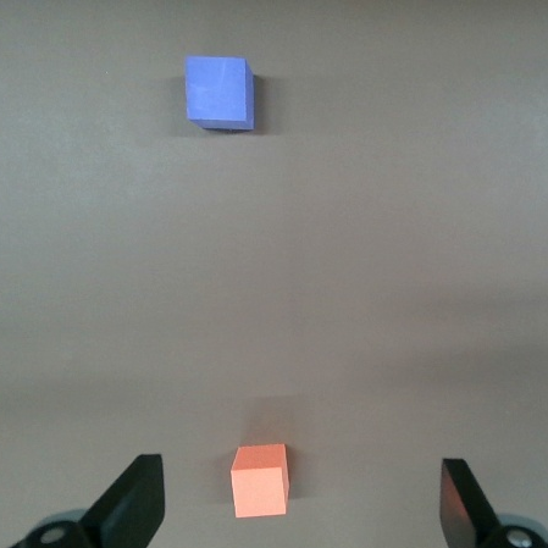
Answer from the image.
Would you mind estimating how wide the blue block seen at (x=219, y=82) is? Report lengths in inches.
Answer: 2.6 inches
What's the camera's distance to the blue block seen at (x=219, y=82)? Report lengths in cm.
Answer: 47.0 centimetres
